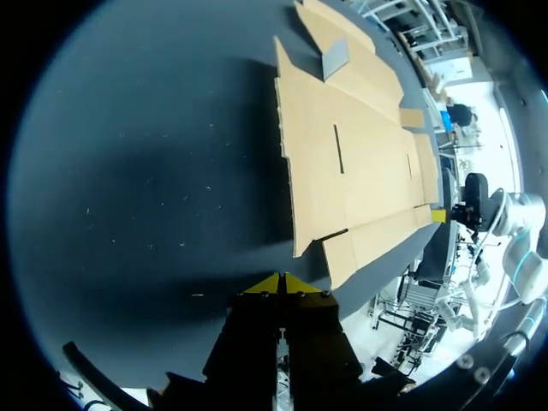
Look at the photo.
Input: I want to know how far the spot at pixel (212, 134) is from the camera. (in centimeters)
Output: It's about 9.0 cm away.
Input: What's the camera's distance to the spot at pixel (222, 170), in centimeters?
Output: I'd estimate 9.4 cm.
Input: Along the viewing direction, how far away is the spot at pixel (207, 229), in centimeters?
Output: It's roughly 9.0 cm from the lens.
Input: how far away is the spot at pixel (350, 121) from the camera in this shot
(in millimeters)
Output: Depth: 153 mm.
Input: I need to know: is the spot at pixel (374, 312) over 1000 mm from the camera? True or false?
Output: true
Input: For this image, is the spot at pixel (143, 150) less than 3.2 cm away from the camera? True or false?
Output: false
